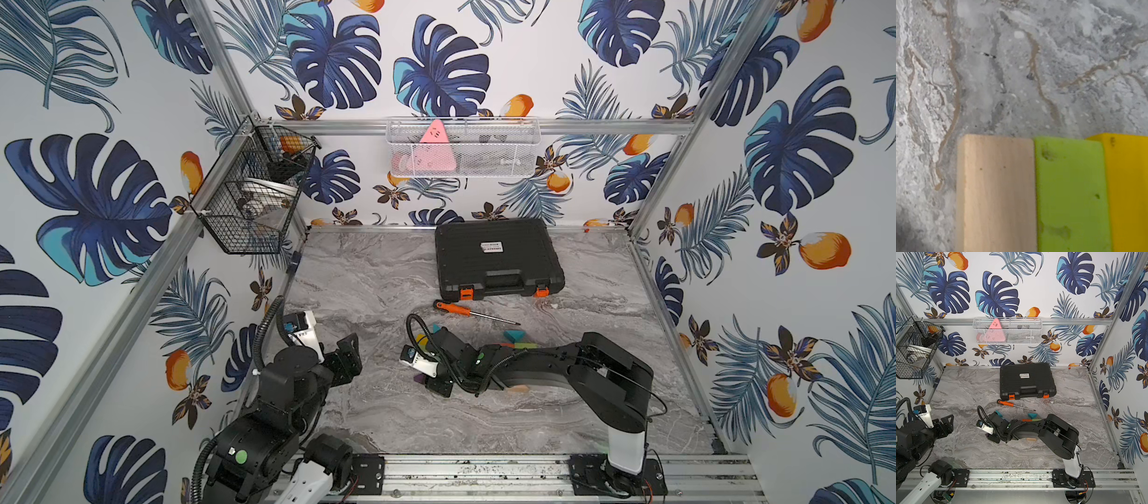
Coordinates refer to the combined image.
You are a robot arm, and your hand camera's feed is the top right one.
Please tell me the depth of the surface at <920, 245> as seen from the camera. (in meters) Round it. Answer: 0.11
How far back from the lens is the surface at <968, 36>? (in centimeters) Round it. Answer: 14
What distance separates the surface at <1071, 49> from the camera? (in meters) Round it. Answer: 0.17
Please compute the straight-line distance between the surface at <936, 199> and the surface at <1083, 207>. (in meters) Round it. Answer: 0.06
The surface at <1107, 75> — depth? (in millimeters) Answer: 171
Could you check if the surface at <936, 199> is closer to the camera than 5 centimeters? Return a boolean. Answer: False
